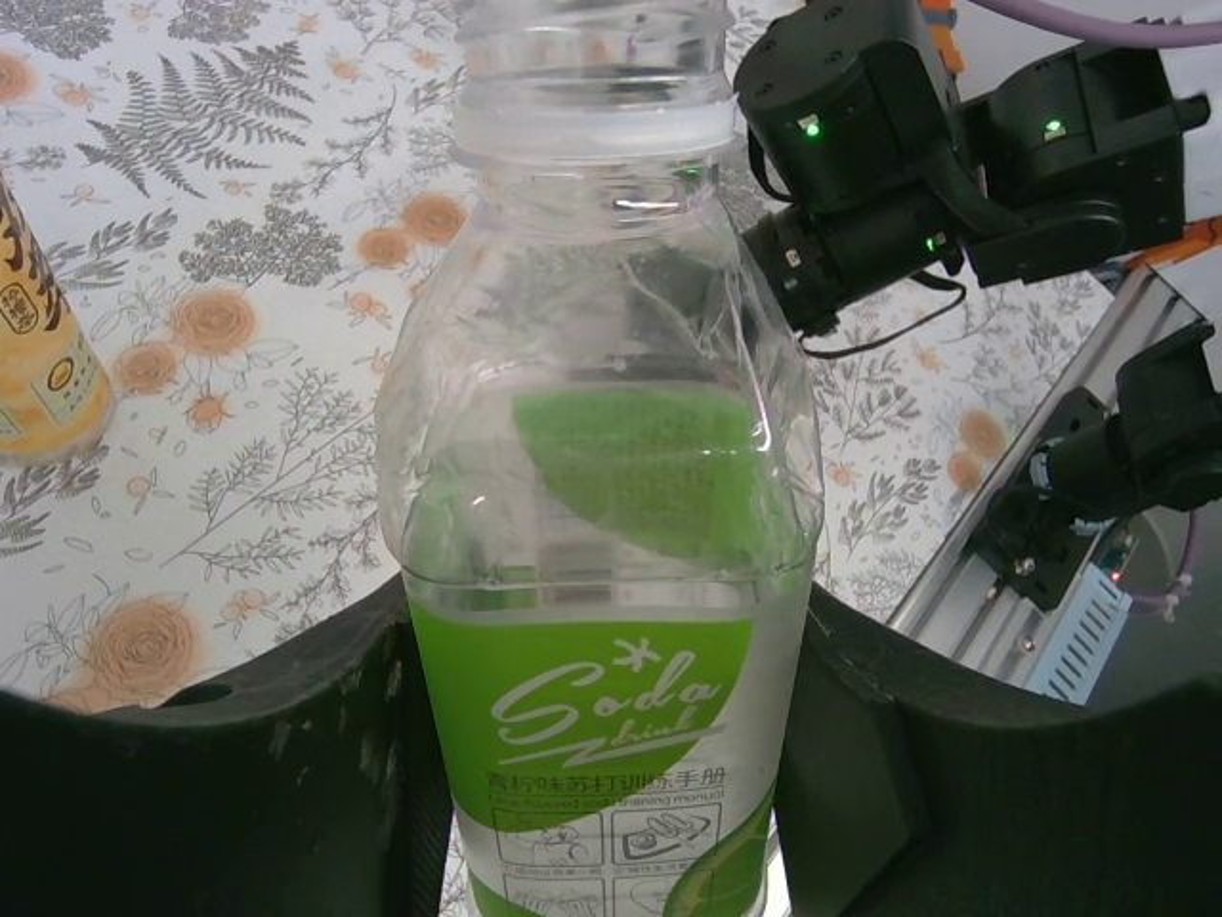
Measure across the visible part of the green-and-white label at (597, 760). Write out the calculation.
Physical size ~ 4.5 cm
Endpoints: (447, 766), (777, 753)
Apparent size = sqrt((777 - 447)**2 + (766 - 753)**2) = 330 px
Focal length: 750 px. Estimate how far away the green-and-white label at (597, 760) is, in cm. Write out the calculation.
Depth = focal length * physical size / apparent size = 750 * 4.5 / 330 = 10.2 cm
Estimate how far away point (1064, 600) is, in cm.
50.3
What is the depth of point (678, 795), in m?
0.10
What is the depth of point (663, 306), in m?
0.08
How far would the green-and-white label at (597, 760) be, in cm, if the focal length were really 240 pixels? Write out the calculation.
Depth = focal length * physical size / apparent size = 240 * 4.5 / 330 = 3.3 cm
